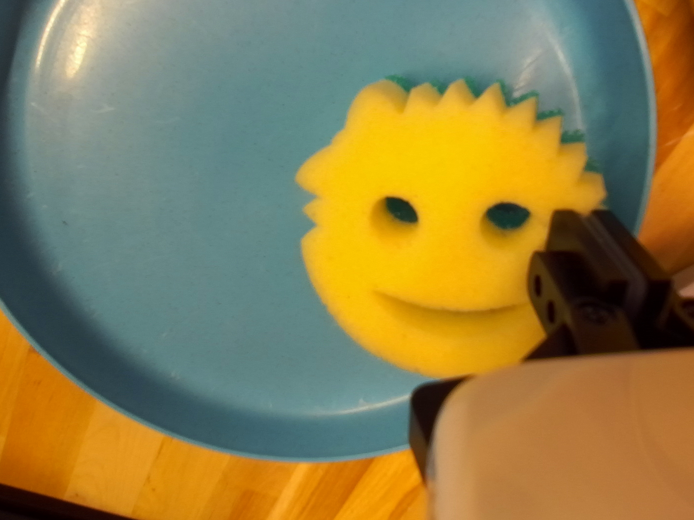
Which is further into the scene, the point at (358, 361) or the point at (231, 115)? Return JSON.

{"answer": "point at (358, 361)"}

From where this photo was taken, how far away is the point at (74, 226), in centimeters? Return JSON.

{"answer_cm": 21.1}

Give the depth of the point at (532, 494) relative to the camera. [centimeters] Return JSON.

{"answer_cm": 6.1}

